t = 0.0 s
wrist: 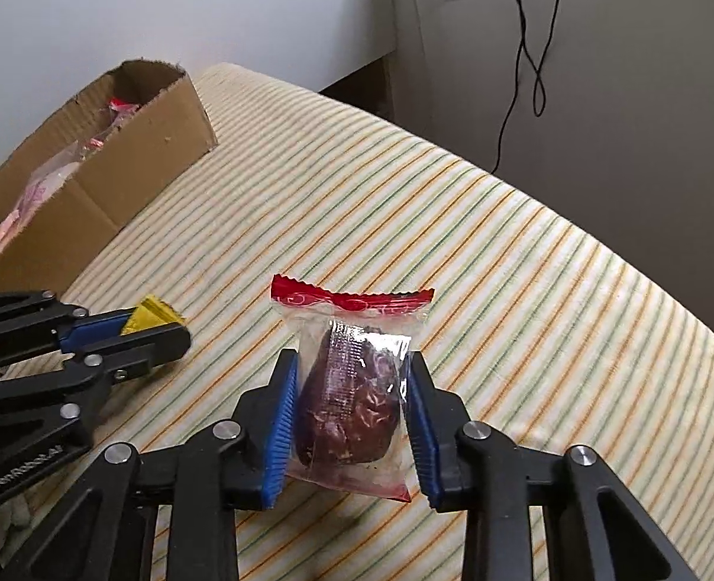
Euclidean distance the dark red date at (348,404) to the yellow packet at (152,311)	11 cm
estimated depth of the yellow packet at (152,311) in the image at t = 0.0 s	15 cm
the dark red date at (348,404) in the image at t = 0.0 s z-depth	10 cm
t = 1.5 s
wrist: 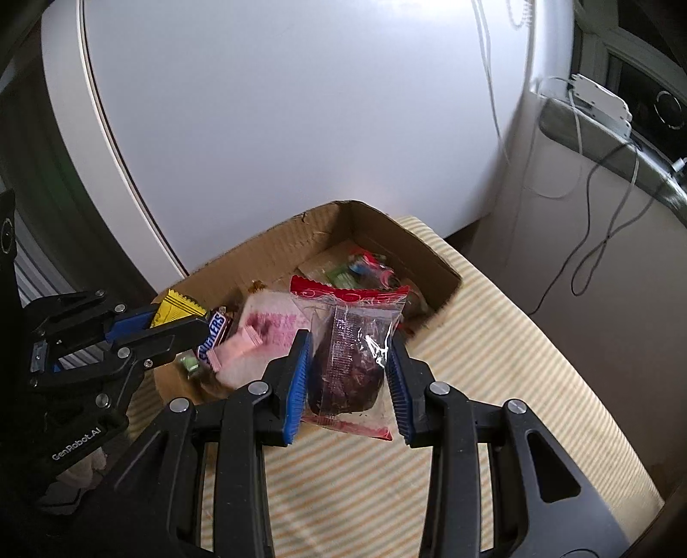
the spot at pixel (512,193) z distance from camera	49 cm
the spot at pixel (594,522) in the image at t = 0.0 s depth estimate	5 cm
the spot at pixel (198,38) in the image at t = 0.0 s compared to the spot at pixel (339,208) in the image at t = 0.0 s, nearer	the spot at pixel (339,208) in the image at t = 0.0 s
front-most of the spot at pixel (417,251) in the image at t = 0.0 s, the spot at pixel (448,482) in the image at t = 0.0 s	the spot at pixel (448,482) in the image at t = 0.0 s
